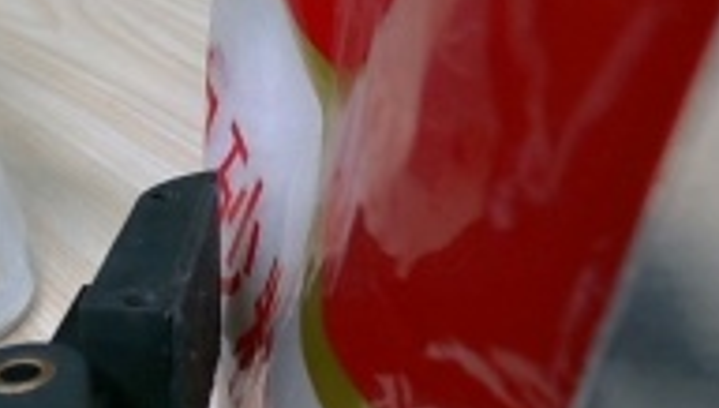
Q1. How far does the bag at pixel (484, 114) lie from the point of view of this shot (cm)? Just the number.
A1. 5.4

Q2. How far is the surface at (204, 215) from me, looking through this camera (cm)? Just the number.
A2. 9.1

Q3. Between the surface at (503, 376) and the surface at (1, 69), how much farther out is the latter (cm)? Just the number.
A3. 28.0

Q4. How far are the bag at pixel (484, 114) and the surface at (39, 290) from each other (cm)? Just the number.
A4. 22.3

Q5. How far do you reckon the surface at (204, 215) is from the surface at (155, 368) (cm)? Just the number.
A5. 2.2

